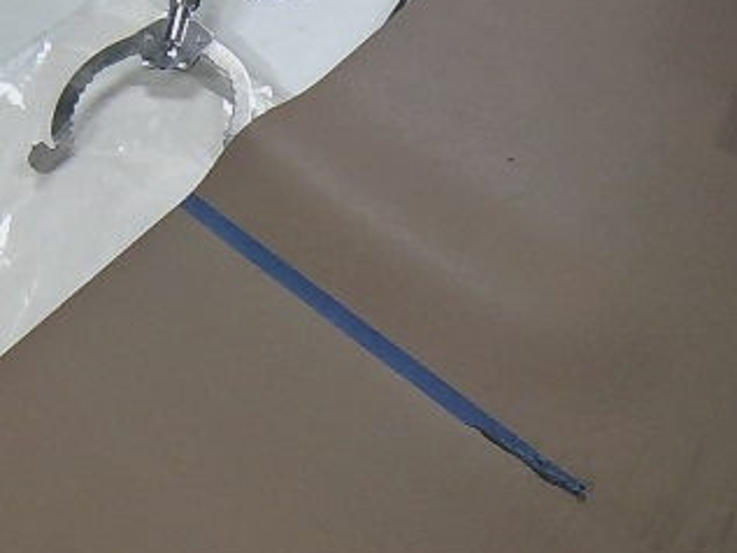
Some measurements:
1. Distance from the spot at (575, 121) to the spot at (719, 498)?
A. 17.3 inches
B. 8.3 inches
B. 8.3 inches
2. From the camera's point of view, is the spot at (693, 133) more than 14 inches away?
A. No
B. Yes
B. Yes
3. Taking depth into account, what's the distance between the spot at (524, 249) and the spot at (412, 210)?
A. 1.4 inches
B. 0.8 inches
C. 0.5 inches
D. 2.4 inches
D. 2.4 inches
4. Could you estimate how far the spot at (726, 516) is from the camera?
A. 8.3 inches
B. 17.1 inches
B. 17.1 inches
